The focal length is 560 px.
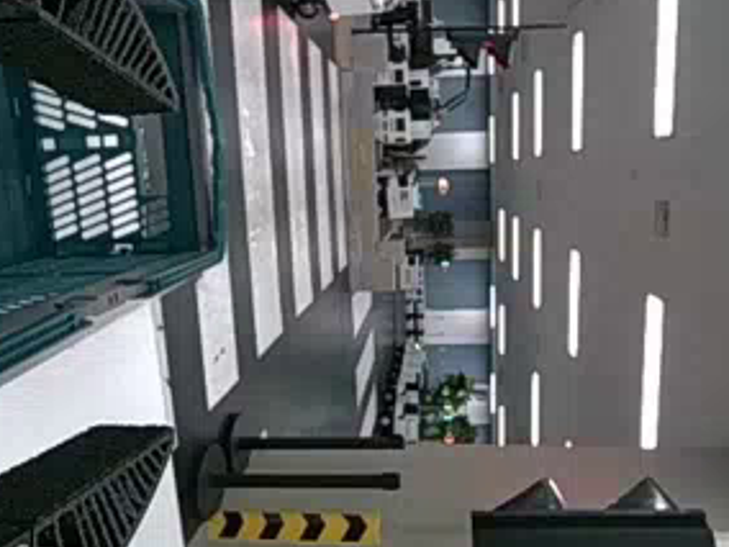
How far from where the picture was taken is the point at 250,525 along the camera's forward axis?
253.4cm

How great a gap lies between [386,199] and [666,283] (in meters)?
5.664

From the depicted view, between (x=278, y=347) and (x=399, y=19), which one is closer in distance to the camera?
(x=278, y=347)

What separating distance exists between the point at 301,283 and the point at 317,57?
7.195 feet

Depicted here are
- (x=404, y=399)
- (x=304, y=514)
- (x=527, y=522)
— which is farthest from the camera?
(x=404, y=399)

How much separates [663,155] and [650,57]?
2.640 ft

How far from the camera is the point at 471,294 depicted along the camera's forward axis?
40.151 ft

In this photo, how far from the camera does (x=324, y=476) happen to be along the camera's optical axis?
2.456 metres

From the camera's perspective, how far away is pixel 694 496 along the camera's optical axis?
8.254ft

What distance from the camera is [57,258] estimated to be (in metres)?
0.454

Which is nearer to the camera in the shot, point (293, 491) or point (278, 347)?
point (293, 491)

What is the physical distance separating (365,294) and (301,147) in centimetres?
396.7

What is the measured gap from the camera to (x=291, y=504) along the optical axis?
2.643m

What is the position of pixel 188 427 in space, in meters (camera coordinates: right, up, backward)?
(-0.752, -0.662, -2.416)

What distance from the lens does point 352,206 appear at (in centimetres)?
696.4

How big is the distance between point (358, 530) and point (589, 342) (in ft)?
13.584

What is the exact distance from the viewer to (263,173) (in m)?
3.469

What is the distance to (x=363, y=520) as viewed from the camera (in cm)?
247.8

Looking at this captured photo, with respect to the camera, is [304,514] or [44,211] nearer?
[44,211]

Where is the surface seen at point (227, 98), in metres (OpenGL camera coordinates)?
(-0.712, 0.912, -2.917)

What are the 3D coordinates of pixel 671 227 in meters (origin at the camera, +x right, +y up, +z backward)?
(2.107, 0.318, -3.733)

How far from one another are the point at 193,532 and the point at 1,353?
99.47 inches

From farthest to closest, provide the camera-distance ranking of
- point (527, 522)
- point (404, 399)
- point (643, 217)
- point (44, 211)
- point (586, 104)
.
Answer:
point (404, 399) → point (586, 104) → point (643, 217) → point (527, 522) → point (44, 211)
